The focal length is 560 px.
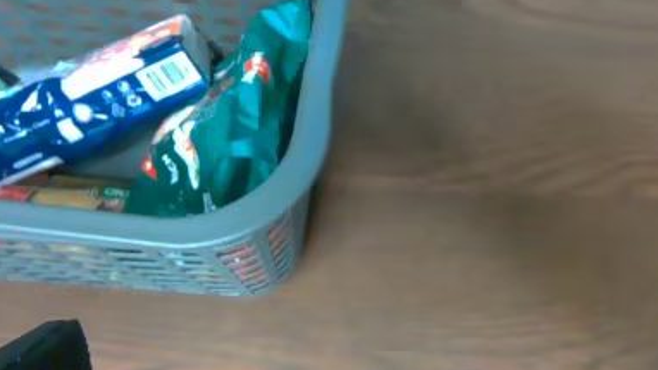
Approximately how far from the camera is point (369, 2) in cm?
69.9

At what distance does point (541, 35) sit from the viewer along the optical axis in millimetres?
659

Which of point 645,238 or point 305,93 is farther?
point 645,238

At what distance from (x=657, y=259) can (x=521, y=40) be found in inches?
11.84

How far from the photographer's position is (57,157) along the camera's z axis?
539 millimetres

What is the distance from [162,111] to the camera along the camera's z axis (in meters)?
0.51

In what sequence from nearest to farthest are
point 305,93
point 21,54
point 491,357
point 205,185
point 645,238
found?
point 305,93
point 205,185
point 491,357
point 645,238
point 21,54

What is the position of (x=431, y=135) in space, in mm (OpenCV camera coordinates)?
(113, -55, 604)

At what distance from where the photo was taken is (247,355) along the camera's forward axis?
512 millimetres

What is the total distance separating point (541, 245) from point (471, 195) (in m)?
0.09

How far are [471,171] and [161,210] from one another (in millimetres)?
313

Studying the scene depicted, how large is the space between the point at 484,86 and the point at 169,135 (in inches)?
14.27

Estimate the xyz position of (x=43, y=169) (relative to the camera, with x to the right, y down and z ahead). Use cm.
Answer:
(-26.0, -1.5, 55.2)

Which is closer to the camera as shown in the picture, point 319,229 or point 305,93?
point 305,93

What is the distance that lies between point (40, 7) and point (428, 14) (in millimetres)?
417

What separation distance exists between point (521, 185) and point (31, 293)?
0.48 metres

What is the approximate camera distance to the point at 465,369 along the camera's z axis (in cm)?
49.2

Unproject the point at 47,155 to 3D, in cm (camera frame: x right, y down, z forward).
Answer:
(-25.0, -2.7, 53.5)

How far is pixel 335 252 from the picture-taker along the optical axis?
549 mm

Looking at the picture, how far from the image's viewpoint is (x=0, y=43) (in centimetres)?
60.4

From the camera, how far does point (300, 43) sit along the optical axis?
457mm

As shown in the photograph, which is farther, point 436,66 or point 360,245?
point 436,66

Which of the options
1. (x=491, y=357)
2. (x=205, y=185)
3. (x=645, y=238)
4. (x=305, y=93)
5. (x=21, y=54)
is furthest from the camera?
(x=21, y=54)
